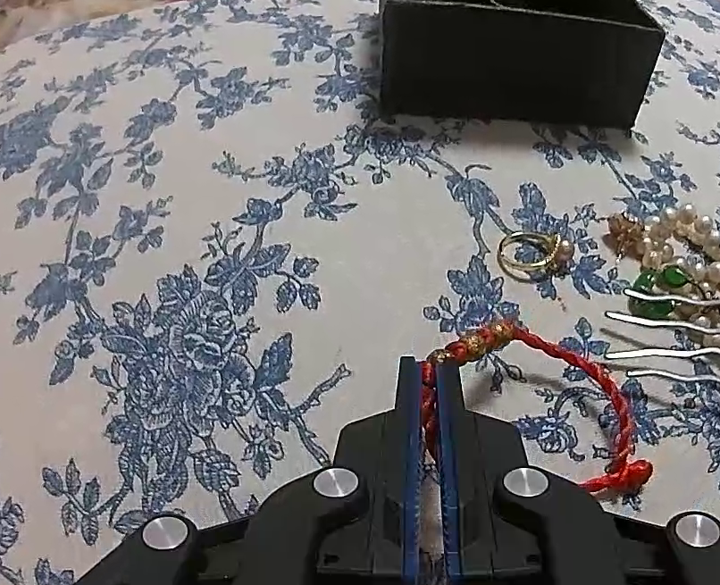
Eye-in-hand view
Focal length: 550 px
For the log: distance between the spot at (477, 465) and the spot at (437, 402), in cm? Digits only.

2.2

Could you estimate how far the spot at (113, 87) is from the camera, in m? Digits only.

0.263

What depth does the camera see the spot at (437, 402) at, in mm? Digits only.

106

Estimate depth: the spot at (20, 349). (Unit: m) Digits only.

0.161

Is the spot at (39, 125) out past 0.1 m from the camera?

yes

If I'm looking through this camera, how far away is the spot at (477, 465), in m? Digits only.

0.086

